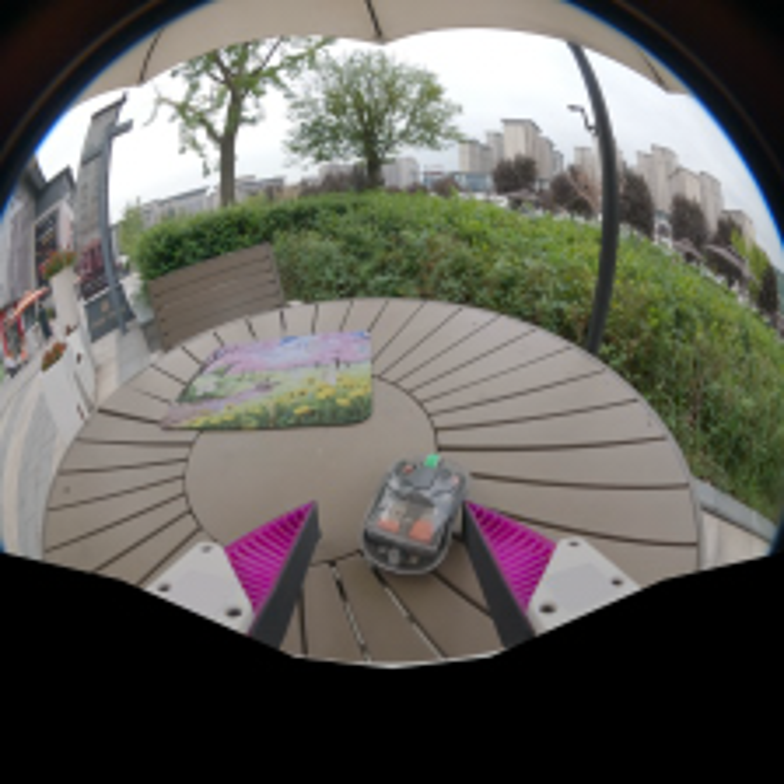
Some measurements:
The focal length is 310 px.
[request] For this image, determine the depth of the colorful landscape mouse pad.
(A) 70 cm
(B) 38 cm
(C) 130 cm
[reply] (B)
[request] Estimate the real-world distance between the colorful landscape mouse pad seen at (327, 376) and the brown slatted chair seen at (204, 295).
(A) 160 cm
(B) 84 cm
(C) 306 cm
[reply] (B)
